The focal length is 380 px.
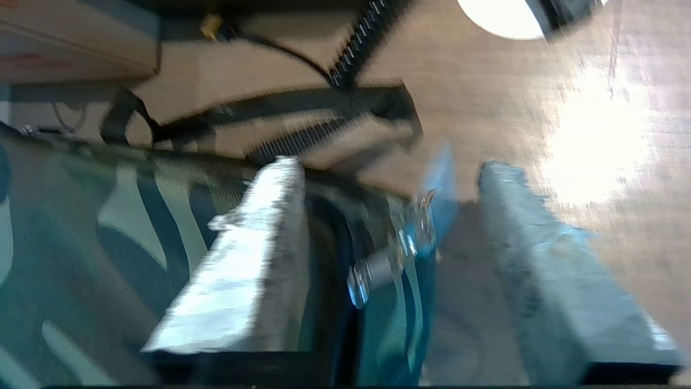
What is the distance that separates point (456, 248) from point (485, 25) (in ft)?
0.558

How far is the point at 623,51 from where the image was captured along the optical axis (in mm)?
242

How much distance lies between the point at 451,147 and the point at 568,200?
0.292ft

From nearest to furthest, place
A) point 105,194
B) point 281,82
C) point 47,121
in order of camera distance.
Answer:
point 105,194 → point 281,82 → point 47,121

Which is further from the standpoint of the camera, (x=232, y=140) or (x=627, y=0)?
(x=232, y=140)

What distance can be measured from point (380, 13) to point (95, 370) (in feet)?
0.974

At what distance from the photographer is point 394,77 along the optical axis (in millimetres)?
313

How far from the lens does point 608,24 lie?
0.246 m

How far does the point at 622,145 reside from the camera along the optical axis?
24.3cm

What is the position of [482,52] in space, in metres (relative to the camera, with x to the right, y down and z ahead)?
(0.103, -0.106, 0.282)

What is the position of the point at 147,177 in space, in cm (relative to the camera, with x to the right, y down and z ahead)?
(-9.1, -0.8, 17.8)

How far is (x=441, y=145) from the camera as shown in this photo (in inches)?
11.70

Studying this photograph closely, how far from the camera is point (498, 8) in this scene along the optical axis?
0.904 ft

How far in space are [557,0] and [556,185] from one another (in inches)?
4.94

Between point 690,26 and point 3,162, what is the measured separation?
41.2 cm

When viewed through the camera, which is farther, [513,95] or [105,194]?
[513,95]

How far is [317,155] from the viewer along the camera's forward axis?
347 mm

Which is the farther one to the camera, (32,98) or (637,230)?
(32,98)

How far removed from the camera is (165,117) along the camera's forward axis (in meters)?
0.427

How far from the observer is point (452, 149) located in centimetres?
29.3

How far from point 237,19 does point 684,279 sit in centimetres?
41.3

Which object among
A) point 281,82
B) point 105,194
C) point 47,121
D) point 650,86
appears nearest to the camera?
point 105,194

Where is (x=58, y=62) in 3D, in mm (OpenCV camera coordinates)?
(-289, -133, 392)
